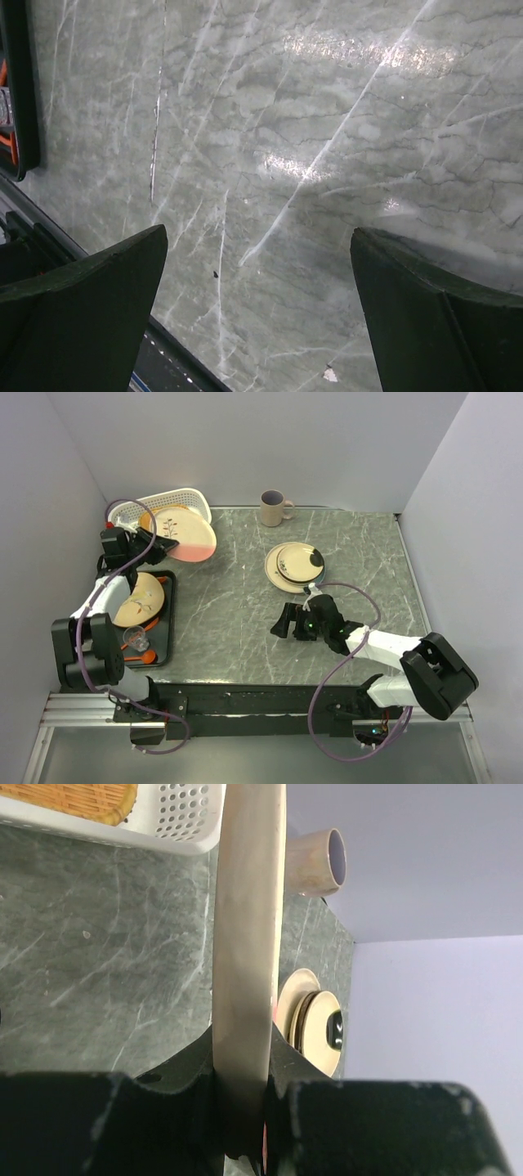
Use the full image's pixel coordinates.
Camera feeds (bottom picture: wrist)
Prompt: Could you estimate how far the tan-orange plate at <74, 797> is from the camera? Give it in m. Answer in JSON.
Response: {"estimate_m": 0.233}

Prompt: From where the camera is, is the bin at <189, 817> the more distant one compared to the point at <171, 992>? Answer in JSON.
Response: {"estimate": false}

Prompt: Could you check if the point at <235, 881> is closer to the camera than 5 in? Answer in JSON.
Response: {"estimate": true}

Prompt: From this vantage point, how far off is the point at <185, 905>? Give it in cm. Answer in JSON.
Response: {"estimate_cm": 37.5}

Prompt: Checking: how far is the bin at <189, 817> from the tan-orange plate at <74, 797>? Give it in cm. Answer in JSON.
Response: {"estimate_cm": 10.5}

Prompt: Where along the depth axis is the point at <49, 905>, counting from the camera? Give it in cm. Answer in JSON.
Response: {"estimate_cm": 25.0}

